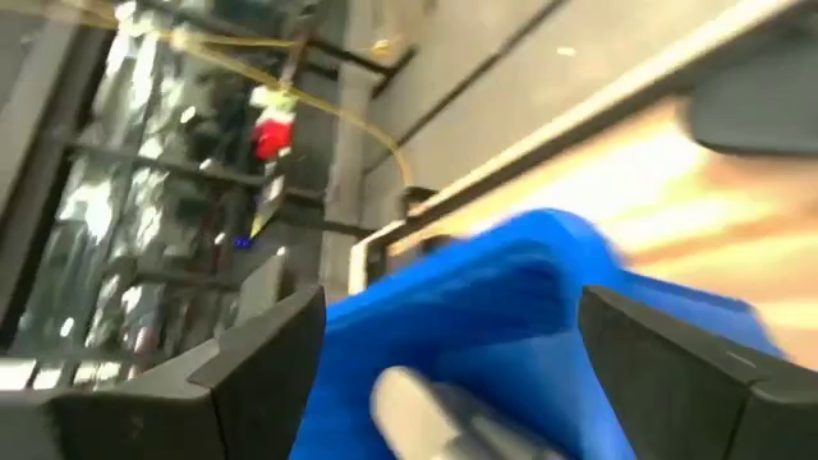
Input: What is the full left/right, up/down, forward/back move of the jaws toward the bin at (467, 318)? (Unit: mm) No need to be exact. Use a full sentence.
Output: Travel 36 mm to the right, 154 mm down and 232 mm forward.
